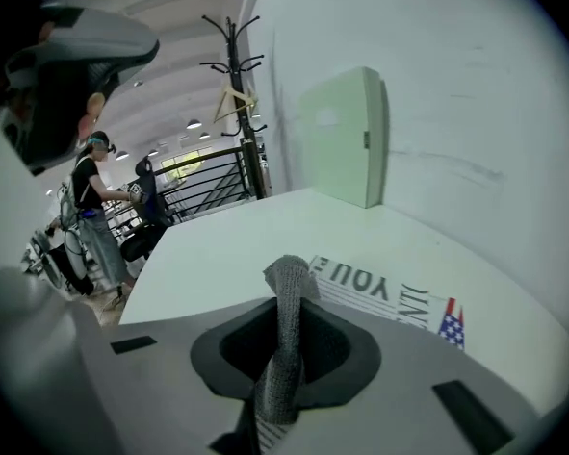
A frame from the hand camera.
From the viewpoint of this photo, the spot at (227, 163) is 249.5 cm away.
The direct distance between the spot at (195, 174) and the spot at (252, 272) works out to 294.5 cm.
From the viewpoint of this photo, the spot at (195, 174) is 243.5 cm away.
